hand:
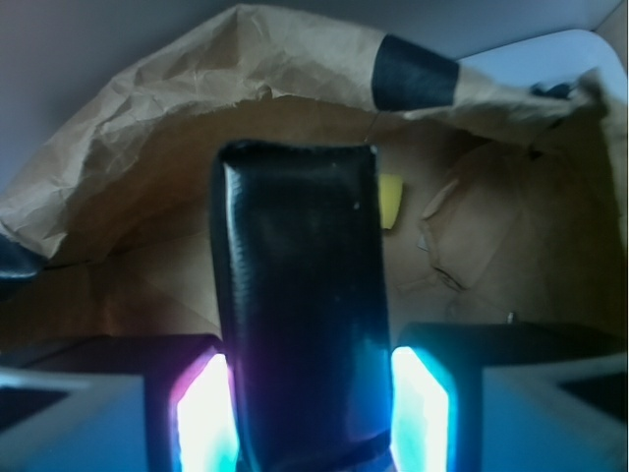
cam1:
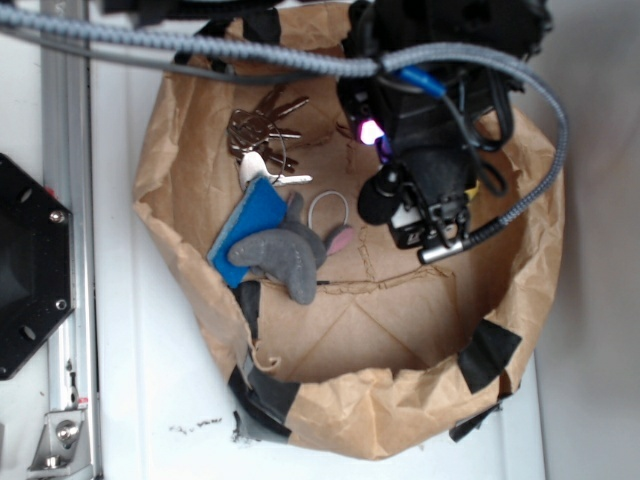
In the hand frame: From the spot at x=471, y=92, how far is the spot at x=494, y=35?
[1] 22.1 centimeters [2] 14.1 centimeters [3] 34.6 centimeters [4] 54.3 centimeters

[2]

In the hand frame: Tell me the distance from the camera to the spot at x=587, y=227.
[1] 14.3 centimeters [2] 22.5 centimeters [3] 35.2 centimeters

[1]

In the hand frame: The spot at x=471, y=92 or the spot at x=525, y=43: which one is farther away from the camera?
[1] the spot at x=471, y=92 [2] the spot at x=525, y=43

[2]

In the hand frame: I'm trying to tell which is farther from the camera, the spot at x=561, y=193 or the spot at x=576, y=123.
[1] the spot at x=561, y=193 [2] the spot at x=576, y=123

[1]

